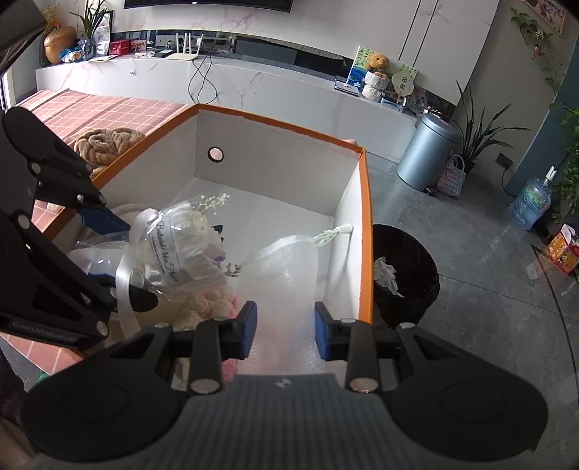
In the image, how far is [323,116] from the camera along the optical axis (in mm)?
1413

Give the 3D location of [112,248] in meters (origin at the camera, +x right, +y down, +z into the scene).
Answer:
(-0.114, 0.003, 0.151)

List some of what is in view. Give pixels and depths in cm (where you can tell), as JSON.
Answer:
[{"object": "box", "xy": [366, 235], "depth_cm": 19.8}, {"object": "mesh bag", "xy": [286, 268]}, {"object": "bouquet", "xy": [174, 246], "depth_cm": 14.6}, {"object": "black bin", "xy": [409, 275], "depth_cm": 67.4}]

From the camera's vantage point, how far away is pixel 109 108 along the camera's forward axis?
1.619 feet

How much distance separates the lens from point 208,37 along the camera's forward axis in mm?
1319

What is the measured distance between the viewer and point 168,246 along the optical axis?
0.148 meters

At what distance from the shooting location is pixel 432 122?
3.747 feet

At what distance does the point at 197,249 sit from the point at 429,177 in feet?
4.861

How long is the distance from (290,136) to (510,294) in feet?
4.519

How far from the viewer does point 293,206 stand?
0.366m

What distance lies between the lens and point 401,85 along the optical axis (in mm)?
1312

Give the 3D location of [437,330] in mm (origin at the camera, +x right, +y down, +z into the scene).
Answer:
(511, 294, 781)

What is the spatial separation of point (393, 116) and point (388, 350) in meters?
1.564

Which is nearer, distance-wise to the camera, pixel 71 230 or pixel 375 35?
pixel 71 230

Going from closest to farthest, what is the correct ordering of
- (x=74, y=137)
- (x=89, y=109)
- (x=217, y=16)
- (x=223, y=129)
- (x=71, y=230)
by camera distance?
(x=71, y=230), (x=223, y=129), (x=74, y=137), (x=89, y=109), (x=217, y=16)

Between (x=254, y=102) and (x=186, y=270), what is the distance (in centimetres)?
152.6

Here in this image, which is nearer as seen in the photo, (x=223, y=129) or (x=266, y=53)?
(x=223, y=129)

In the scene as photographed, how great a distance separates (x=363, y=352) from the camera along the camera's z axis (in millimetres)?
73
